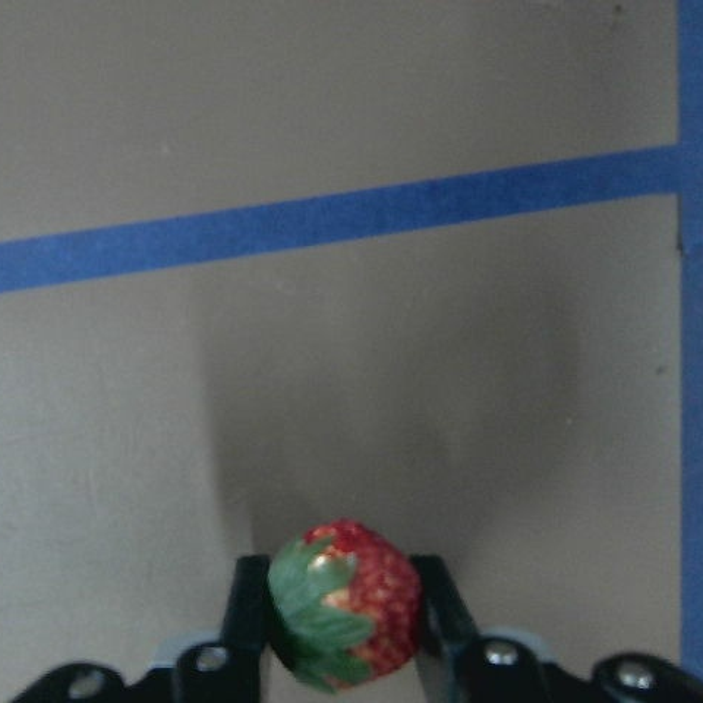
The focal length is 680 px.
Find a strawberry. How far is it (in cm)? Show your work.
Location: (344, 589)
Edges: (276, 626), (417, 578)
Size in the image = √((417 - 276)² + (626 - 578)²) = 149 px
Physical size ≈ 2.9 cm
Depth = focal length · physical size / size in the image = 680 · 2.9 / 149 = 13.2 cm
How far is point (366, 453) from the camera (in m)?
0.16
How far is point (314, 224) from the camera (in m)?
0.14
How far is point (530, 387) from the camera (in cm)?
15.8
